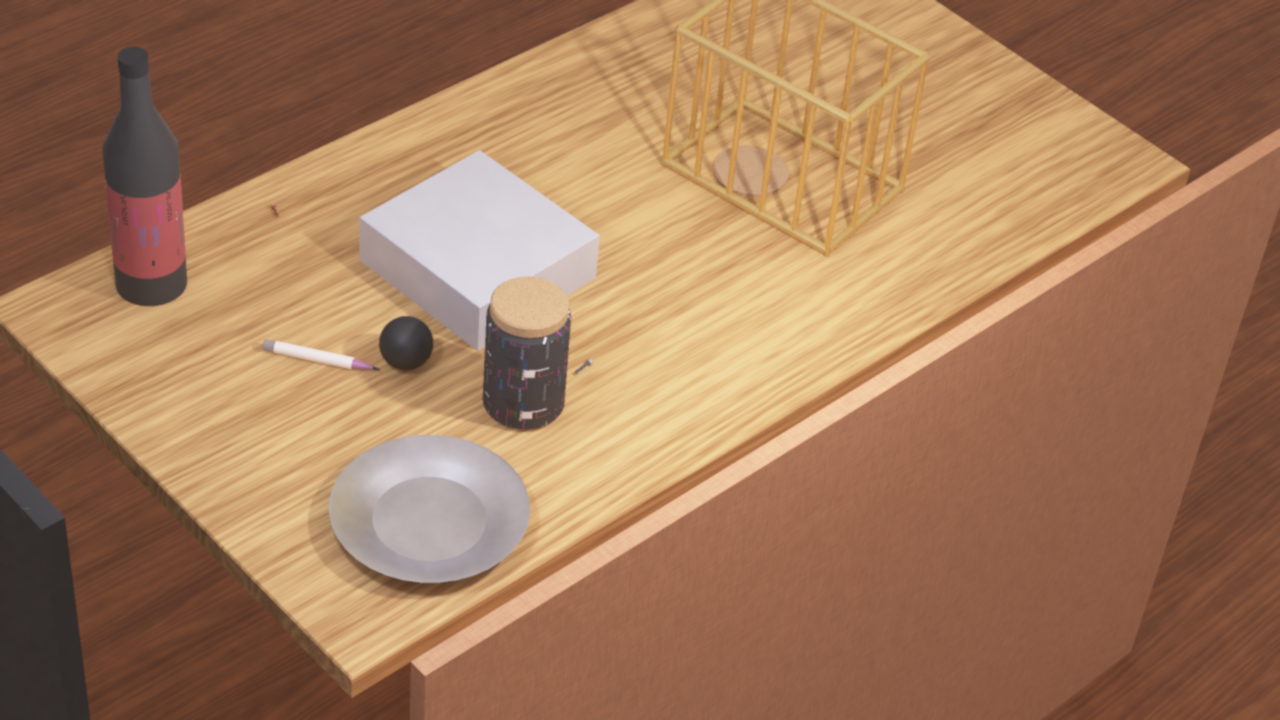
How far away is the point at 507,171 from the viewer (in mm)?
2718

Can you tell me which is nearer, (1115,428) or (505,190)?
(505,190)

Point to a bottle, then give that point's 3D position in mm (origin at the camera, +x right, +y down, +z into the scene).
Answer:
[143,192], at (-503, -170, 2503)

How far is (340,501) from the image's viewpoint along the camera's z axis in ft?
7.90

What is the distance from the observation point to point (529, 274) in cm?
259.9

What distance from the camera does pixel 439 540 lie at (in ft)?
7.87

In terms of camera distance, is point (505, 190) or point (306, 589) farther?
point (505, 190)

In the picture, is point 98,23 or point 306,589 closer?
point 306,589

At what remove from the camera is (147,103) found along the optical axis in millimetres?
2460

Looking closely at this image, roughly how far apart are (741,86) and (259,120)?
1.59m

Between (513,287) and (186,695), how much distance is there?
103.4cm

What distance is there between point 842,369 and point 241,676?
105.8 centimetres

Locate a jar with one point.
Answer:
[526,352]

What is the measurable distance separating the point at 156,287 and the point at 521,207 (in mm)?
398

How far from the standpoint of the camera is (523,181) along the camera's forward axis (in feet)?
8.88

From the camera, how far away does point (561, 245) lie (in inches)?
103.79

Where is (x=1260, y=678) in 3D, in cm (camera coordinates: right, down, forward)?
(85.1, 43.7, 339.0)

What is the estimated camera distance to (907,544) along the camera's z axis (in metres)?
2.67

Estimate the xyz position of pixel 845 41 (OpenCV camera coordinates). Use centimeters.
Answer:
(25.3, -39.3, 304.6)
